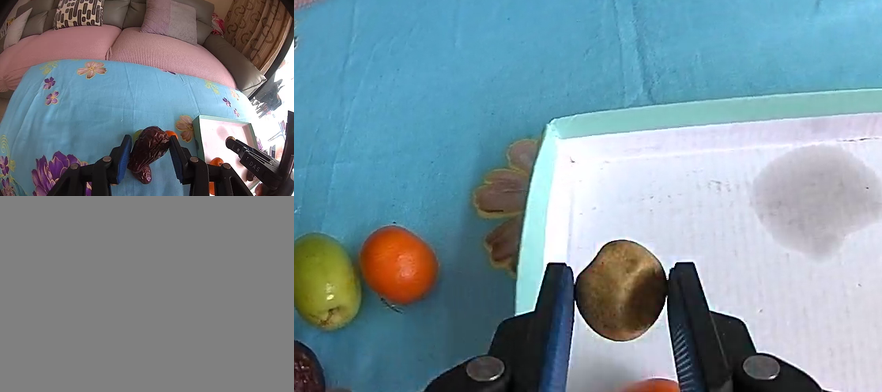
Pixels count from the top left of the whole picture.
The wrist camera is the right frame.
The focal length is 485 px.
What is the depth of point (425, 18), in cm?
30.8
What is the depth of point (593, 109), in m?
0.246
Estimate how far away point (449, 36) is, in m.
0.295
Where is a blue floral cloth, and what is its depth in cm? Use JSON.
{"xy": [460, 53], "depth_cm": 28.5}
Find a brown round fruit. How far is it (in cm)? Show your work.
Location: (621, 299)
Edges: (591, 328), (652, 255)
Size in the image = √((652 - 591)² + (328 - 255)²) = 95 px
Real size ≈ 2.5 cm
Depth = focal length · real size / size in the image = 485 · 2.5 / 95 = 12.8 cm
